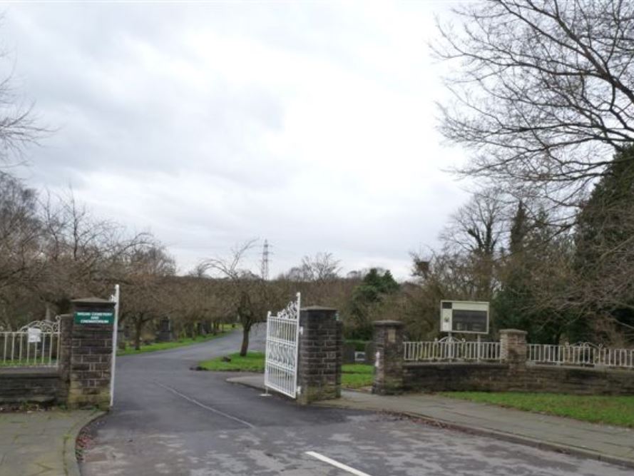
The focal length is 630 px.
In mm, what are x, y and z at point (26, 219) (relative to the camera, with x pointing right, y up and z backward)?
(-13478, 857, -29475)

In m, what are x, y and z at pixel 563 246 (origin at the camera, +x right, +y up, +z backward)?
(4.85, -0.17, -12.43)

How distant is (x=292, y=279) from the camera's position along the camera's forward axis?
5655cm

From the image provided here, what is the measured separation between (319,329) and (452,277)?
20725 mm

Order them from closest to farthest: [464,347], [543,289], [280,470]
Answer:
[280,470], [543,289], [464,347]

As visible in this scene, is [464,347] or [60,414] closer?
[60,414]

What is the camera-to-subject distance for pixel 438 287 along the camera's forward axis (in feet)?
106

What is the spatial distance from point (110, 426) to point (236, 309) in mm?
22937

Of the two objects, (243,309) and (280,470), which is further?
(243,309)

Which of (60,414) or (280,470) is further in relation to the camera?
(60,414)

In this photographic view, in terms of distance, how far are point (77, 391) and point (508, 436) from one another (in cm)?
769

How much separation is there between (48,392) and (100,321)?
5.21ft

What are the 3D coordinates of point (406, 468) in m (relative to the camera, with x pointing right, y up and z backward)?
(1.13, -2.90, -7.98)

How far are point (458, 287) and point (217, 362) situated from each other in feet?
42.1

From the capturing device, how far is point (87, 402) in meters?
11.8

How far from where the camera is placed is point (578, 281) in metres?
12.2

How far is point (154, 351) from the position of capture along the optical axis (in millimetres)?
44178

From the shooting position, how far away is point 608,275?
36.8 feet

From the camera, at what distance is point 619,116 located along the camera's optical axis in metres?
11.6

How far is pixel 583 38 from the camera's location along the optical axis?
36.3 ft

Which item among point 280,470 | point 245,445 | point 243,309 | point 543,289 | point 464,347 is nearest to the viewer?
point 280,470

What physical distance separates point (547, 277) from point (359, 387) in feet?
19.3

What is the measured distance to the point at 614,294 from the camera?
10.9m
